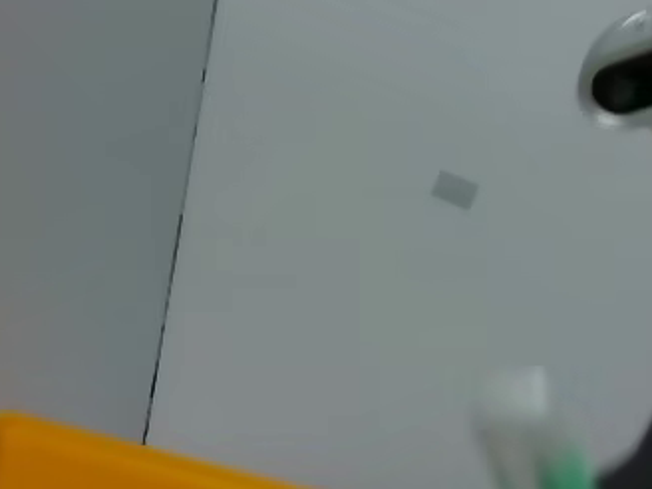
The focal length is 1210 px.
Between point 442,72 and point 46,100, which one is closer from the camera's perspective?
point 46,100

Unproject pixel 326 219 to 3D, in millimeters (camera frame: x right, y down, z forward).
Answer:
(1, -19, 914)

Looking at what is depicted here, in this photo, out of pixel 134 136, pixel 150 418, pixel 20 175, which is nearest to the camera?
pixel 20 175

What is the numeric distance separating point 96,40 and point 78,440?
305mm

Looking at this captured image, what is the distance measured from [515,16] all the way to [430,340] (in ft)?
0.806

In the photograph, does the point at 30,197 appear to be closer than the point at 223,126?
Yes

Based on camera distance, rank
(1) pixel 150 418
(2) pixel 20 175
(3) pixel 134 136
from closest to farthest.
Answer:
(2) pixel 20 175 → (3) pixel 134 136 → (1) pixel 150 418

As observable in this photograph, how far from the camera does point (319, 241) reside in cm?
91.5

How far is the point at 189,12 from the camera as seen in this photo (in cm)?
87.9

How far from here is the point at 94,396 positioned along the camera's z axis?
0.831 metres

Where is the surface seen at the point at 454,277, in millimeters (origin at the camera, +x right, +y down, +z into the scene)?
(94, 24, 907)

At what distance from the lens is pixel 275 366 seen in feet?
3.019

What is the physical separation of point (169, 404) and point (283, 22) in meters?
0.304

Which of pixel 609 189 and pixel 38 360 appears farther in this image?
pixel 609 189

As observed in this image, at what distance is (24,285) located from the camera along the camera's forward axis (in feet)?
2.355

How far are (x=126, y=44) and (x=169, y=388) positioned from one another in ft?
0.912

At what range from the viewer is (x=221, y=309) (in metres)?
0.922

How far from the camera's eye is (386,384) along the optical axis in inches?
35.97

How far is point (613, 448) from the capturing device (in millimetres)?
902

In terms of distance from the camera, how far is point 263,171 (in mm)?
917

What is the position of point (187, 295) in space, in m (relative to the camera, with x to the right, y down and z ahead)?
(-0.106, 0.039, 0.923)

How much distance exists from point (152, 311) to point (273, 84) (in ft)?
0.638

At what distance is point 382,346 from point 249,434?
0.399 ft
